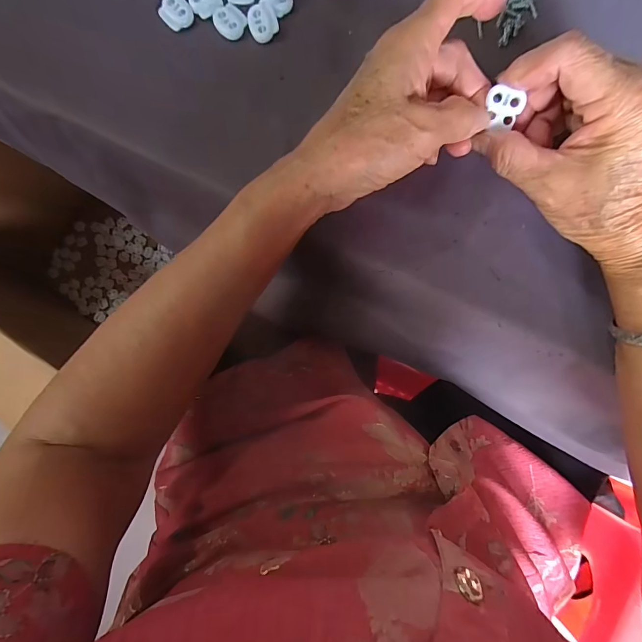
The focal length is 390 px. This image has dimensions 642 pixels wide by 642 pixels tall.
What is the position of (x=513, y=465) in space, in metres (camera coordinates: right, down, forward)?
(0.168, 0.129, 0.331)

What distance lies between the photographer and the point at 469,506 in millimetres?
226

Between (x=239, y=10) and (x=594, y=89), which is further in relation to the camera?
(x=239, y=10)

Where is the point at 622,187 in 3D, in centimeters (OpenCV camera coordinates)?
(16.0, -6.9, 21.6)

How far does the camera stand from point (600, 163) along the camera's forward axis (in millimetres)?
215

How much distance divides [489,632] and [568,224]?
0.715 ft

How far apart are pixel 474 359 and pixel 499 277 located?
2.69 inches

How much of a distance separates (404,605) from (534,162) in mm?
238

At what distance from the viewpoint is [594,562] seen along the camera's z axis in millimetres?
322

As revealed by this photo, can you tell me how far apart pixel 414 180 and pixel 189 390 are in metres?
0.207

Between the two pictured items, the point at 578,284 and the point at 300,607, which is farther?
the point at 578,284

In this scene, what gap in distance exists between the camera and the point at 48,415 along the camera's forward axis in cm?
21.2

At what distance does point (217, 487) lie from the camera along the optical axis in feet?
0.932

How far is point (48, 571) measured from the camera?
0.501ft

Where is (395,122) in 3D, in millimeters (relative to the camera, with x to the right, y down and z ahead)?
(37, -100, 209)

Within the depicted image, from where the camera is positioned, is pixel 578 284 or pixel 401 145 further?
pixel 578 284

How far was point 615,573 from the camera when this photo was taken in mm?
302

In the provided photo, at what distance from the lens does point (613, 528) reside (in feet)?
1.062

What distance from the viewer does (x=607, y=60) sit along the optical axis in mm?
202

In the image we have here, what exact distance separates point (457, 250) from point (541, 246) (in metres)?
0.058

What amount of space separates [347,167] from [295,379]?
184 mm

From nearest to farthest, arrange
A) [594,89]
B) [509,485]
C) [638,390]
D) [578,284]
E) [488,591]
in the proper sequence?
[488,591]
[594,89]
[638,390]
[578,284]
[509,485]

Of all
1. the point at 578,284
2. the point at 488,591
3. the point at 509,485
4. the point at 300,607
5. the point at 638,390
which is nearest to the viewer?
the point at 300,607
